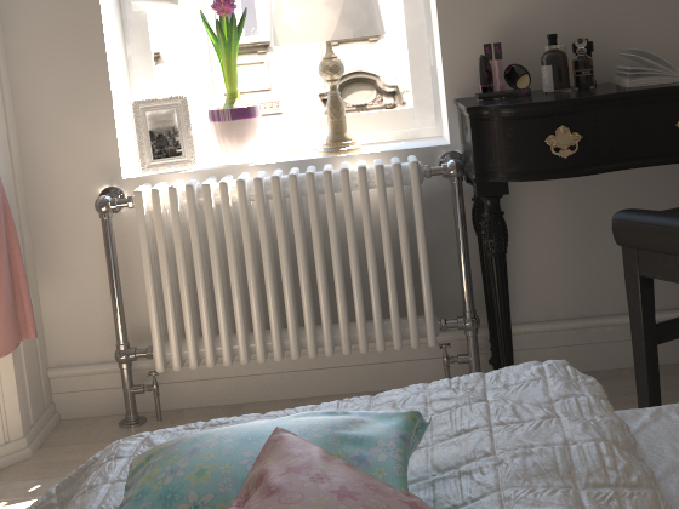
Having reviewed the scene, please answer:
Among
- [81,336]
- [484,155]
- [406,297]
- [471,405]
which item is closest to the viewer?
[471,405]

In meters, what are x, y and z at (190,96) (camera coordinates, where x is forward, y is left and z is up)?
(3.28, 0.46, 0.49)

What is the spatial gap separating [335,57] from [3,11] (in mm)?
964

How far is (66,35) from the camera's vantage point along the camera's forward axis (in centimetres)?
300

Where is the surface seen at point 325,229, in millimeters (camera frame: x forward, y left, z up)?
(3097, 41, 73)

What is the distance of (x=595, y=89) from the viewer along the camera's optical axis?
280 centimetres

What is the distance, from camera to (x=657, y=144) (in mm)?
2652

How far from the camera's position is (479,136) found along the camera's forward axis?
106 inches

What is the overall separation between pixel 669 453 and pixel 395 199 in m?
1.62

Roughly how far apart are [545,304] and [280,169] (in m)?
0.85

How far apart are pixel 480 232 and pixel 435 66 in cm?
58

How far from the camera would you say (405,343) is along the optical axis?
124 inches

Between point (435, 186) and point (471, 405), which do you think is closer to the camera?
point (471, 405)

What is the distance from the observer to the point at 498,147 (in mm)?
2660

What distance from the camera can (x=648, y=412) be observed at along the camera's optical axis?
1.49m

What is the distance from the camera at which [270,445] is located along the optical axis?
3.39 ft

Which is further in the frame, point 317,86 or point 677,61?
point 317,86

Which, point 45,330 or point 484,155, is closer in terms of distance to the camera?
point 484,155

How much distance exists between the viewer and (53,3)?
9.77ft

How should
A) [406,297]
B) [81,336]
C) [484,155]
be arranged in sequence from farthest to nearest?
[81,336] > [406,297] > [484,155]

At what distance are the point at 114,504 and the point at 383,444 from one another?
0.39 metres

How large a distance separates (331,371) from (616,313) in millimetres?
836

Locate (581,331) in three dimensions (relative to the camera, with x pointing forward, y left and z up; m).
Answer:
(3.13, -0.69, -0.22)
